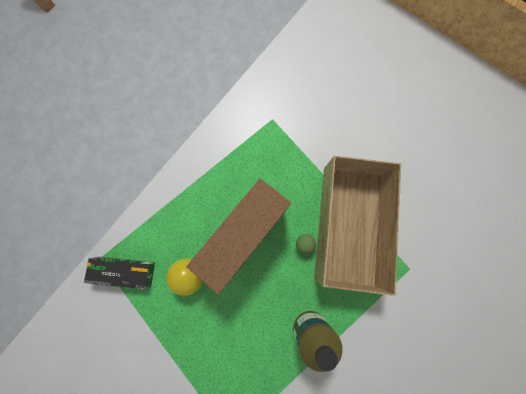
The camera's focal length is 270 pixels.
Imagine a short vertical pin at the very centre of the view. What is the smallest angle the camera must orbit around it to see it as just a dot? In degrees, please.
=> 9 degrees
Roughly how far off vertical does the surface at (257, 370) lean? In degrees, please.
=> 90 degrees
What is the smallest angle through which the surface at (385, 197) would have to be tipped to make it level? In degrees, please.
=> 90 degrees
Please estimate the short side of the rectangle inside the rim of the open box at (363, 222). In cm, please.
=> 11.6 cm
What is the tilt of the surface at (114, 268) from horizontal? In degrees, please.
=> 0 degrees
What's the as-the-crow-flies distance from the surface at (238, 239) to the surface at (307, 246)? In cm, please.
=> 15.6 cm
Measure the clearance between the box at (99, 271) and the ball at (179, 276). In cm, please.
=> 4.0 cm
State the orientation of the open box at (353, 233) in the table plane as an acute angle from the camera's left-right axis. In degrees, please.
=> 83 degrees
